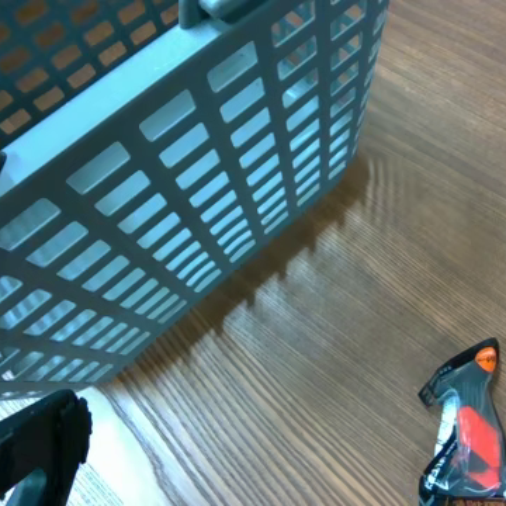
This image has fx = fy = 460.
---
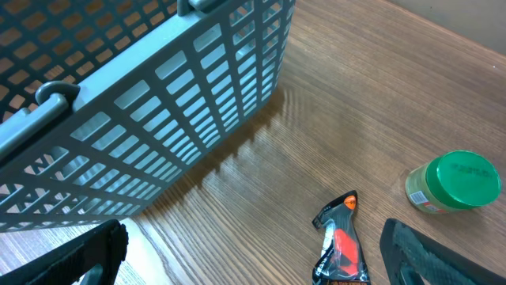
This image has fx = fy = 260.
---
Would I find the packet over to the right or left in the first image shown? Right
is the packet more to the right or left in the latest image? Right
